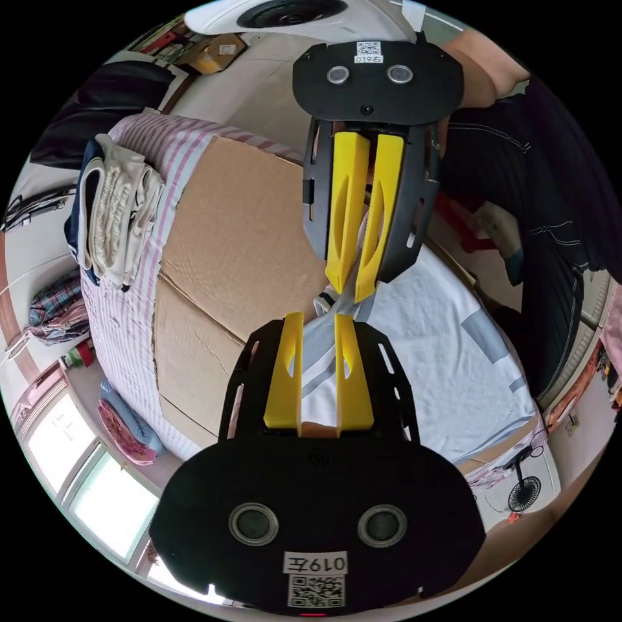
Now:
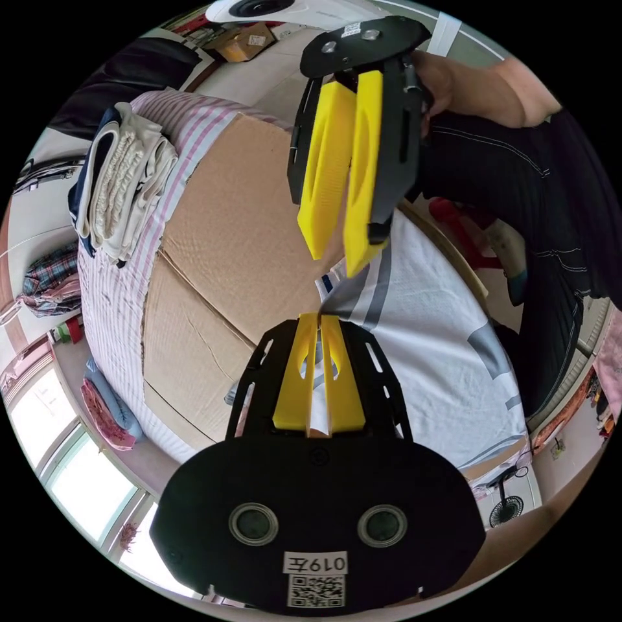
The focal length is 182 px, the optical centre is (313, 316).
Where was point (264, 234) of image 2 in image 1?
[253, 250]
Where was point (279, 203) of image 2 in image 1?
[262, 220]
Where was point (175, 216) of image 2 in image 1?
[170, 240]
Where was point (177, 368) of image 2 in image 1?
[189, 380]
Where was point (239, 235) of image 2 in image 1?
[230, 253]
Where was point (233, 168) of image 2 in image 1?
[216, 190]
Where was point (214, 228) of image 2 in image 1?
[207, 249]
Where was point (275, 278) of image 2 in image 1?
[267, 289]
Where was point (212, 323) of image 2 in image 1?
[217, 335]
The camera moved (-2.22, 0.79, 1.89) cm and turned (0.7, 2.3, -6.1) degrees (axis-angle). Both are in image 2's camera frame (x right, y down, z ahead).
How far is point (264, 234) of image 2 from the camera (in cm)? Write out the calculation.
Match in image 1: (253, 250)
Lens distortion: small
Corrected for the turn = (253, 250) rotated by (-0.7, -2.3, 6.1) degrees = (252, 245)
Shift in x = 252 - 264 = -12 px
Pixels from centre = 252 - 313 = -61 px
Depth = (focal length * move right - pixels from centre * move ahead) / shift = (182 * (-2.22) - (-61) * 1.89) / (-12) = (-404.04 - (-115.29)) / (-12) = -288.75 / (-12) = 24.1 cm
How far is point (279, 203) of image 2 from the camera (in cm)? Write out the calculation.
Match in image 1: (262, 220)
Lens distortion: too large to triangulate
Estimated depth ~ 21.6 cm
